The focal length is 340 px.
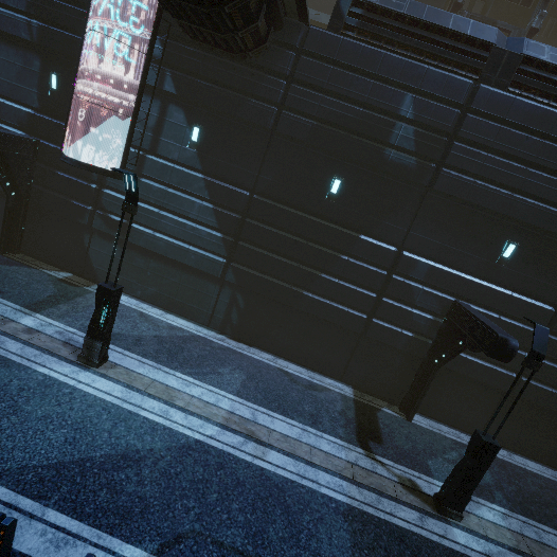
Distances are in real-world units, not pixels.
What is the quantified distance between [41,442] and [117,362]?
334cm

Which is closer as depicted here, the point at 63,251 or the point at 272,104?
the point at 272,104

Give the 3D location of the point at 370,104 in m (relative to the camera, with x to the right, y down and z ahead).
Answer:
(3.19, -6.05, 11.58)

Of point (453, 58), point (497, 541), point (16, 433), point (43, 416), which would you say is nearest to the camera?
point (16, 433)

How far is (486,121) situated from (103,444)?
47.6ft

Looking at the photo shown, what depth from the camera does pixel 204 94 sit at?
1235 centimetres

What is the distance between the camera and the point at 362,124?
463 inches

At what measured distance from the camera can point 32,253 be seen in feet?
49.5

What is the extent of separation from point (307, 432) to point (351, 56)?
12398mm

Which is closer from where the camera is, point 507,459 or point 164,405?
point 164,405

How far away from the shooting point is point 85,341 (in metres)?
9.69

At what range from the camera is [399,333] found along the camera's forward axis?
13131mm

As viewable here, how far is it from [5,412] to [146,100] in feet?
35.5

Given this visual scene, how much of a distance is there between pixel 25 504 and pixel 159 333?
702cm

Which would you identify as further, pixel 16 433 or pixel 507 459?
pixel 507 459

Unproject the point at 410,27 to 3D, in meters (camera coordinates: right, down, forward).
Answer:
(4.50, -8.58, 11.32)

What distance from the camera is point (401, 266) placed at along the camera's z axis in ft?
41.3

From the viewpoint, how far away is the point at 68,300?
12774 mm

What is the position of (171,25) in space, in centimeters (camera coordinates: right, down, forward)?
(-382, -900, 1196)

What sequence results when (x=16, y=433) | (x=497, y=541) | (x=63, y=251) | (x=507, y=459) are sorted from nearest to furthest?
(x=16, y=433) → (x=497, y=541) → (x=507, y=459) → (x=63, y=251)

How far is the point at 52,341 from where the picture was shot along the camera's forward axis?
1027 cm

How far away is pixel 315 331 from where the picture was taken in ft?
45.5

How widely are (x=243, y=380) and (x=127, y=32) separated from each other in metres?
13.3
